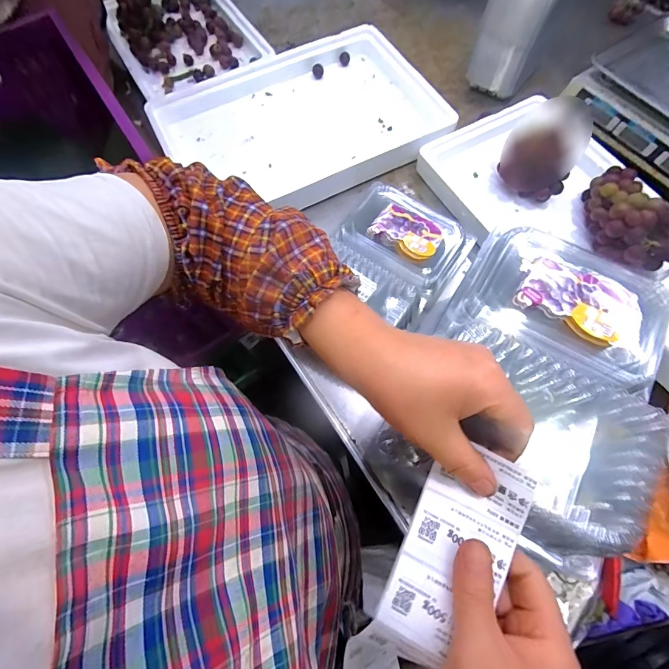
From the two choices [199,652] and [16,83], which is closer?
[199,652]

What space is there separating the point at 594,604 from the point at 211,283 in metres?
0.573

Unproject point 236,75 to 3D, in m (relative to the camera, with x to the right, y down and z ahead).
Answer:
(-0.217, -0.576, 0.775)

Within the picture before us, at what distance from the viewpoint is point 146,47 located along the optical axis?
0.911 meters

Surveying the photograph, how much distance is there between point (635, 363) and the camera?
338 mm

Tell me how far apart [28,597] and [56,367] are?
98 millimetres

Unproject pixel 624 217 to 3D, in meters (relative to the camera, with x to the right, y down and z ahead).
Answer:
(0.448, -0.181, 0.538)

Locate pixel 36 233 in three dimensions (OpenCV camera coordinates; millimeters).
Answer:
(-162, -55, 189)

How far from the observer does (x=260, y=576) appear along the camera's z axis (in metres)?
0.211

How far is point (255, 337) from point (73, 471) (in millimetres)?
495

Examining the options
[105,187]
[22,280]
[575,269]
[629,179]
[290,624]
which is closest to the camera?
[22,280]

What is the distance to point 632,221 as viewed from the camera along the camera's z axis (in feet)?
1.751

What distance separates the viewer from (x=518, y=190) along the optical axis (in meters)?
0.635

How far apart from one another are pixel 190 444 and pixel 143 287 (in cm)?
12.4

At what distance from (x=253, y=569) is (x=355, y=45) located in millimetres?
987

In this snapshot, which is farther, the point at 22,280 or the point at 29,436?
the point at 22,280

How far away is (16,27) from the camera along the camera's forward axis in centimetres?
62.6

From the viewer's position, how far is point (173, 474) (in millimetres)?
190

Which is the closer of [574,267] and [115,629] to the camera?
[115,629]

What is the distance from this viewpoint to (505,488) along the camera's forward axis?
8.67 inches

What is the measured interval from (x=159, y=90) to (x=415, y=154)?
650mm

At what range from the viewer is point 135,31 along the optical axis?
89.6cm

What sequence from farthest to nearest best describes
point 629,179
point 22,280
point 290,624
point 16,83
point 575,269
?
1. point 16,83
2. point 629,179
3. point 575,269
4. point 290,624
5. point 22,280
